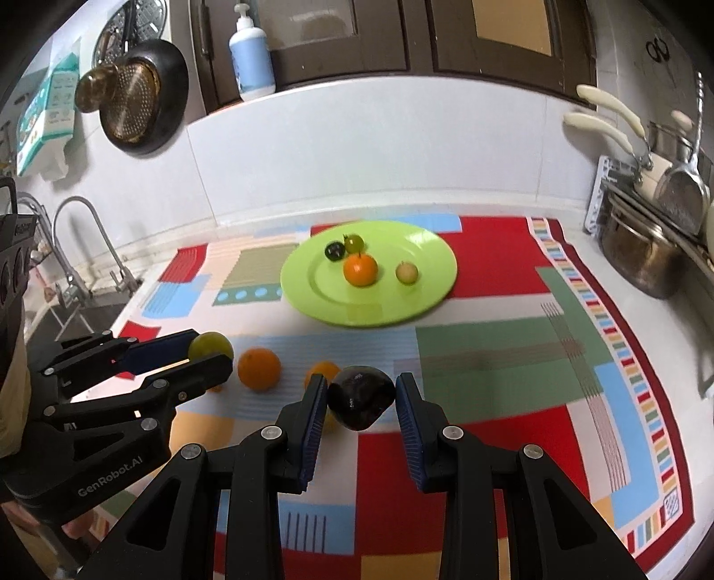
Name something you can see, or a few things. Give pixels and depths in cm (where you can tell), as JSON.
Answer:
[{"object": "smaller orange", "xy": [321, 371]}, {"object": "patchwork tablecloth", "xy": [491, 352], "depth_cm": 23.9}, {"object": "dark purple fruit", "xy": [360, 397], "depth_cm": 10.7}]

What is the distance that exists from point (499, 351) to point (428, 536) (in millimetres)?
176

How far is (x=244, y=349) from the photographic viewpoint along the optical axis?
0.27 metres

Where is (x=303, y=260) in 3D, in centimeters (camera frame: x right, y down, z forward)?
(-7.7, -6.2, 35.8)

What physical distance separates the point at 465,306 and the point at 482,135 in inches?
10.69

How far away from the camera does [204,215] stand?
1.409 ft

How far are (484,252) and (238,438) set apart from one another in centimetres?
36.9

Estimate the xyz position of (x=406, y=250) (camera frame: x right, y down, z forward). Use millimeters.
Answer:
(61, -77, 362)

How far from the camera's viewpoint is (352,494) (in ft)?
0.53

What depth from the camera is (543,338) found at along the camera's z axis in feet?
0.79

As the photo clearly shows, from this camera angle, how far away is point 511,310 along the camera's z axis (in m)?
0.27

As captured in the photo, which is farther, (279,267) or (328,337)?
(279,267)

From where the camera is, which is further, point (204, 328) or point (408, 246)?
point (408, 246)

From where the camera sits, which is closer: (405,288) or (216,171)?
(405,288)

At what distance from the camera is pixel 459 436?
71 millimetres

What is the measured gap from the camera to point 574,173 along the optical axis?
0.34m

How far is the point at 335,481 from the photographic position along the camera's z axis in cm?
17.0

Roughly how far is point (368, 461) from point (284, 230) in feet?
1.22
